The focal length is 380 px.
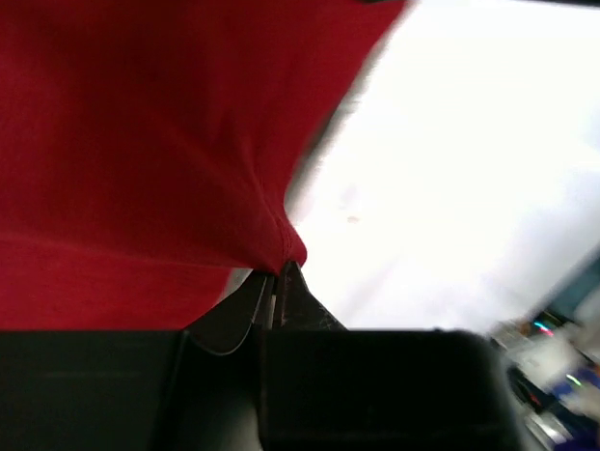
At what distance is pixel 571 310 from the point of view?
31.25 inches

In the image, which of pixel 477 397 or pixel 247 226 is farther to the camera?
pixel 247 226

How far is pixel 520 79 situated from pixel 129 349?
246mm

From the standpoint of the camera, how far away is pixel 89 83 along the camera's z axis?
0.357 ft

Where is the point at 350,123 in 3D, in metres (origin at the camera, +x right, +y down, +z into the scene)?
(0.023, -0.047, 0.176)

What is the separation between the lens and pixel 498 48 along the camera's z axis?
19.1 cm

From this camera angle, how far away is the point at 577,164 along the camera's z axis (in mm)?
338

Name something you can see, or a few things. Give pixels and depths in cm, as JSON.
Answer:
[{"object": "red cloth", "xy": [135, 136], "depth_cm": 12.4}]

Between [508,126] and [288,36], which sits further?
[508,126]

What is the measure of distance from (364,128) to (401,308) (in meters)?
0.216

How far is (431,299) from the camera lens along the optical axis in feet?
1.232

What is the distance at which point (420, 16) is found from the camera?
0.157 metres

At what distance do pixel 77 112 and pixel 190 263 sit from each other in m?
0.074

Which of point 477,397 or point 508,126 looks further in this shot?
point 508,126

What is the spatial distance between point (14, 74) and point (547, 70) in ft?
0.850

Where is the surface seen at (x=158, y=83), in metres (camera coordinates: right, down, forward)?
(-0.045, -0.045, 0.118)

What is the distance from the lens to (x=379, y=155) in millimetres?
199

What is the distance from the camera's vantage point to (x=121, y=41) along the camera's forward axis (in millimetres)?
106
